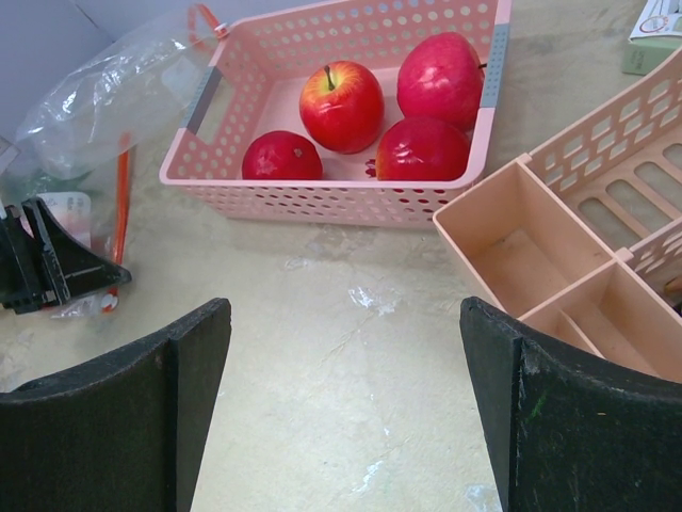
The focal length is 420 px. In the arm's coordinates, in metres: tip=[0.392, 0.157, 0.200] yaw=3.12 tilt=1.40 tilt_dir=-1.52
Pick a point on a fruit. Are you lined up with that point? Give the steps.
Fruit: pixel (342, 96)
Going straight down, the gripper lands at: (444, 394)
Gap right in the picture ~ -0.047 m
Gap up in the picture ~ 0.240 m
Picture right, in the arm's axes = (cos(yaw), sin(yaw)) = (cos(3.12), sin(3.12)) = (-1.000, 0.022)
Picture up, in the arm's axes = (-sin(yaw), cos(yaw)) = (-0.022, -1.000)
Move = gap right * picture right + gap up * picture up = -0.047 * (-1.000, 0.022) + 0.240 * (-0.022, -1.000) = (0.042, -0.241) m
New position = tip + move = (0.392, 0.157) + (0.042, -0.241) = (0.434, -0.084) m
Length of the move = sqrt(0.042**2 + (-0.241)**2) = 0.245 m
Lined up (within 0.02 m)? 0.245 >= 0.02, so no
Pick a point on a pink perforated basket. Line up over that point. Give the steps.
Pink perforated basket: pixel (269, 56)
Going straight down, the gripper lands at: (444, 394)
Gap right in the picture ~ -0.149 m
Gap up in the picture ~ 0.377 m
Picture right, in the arm's axes = (cos(yaw), sin(yaw)) = (cos(3.12), sin(3.12)) = (-1.000, 0.022)
Picture up, in the arm's axes = (-sin(yaw), cos(yaw)) = (-0.022, -1.000)
Move = gap right * picture right + gap up * picture up = -0.149 * (-1.000, 0.022) + 0.377 * (-0.022, -1.000) = (0.141, -0.380) m
New position = tip + move = (0.392, 0.157) + (0.141, -0.380) = (0.533, -0.223) m
Length of the move = sqrt(0.141**2 + (-0.380)**2) = 0.405 m
Lined up to begin with (within 0.02 m)? 0.405 >= 0.02, so no
